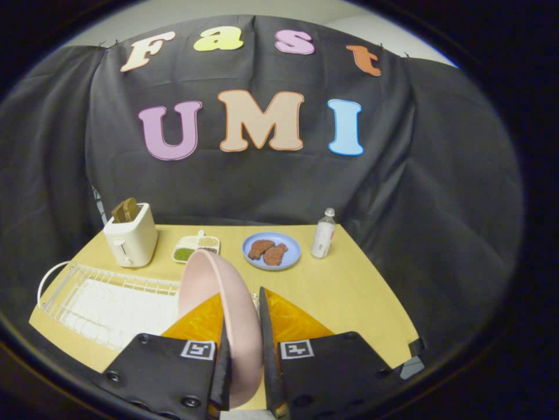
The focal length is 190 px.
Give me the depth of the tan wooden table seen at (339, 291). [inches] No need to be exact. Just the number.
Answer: 19
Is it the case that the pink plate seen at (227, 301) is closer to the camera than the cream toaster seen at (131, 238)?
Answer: yes
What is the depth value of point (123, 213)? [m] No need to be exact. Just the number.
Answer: 0.47
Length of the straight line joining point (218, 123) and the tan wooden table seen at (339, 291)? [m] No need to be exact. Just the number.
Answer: 0.84
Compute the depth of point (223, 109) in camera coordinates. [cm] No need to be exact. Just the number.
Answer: 67
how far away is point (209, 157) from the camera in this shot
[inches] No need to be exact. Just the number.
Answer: 30
